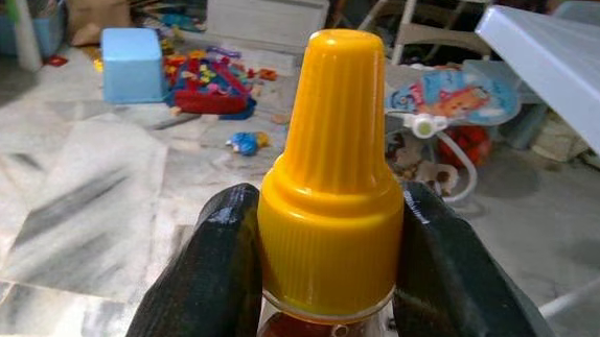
Question: how wide the yellow cap at column 330, row 212 is? (Unit: centimetres) Round it. Number only.
Answer: 2

Question: Please estimate the real-world length of the yellow cap at column 330, row 212, taking its longest visible dimension. (Unit: centimetres) Round it. Number only.
Answer: 5

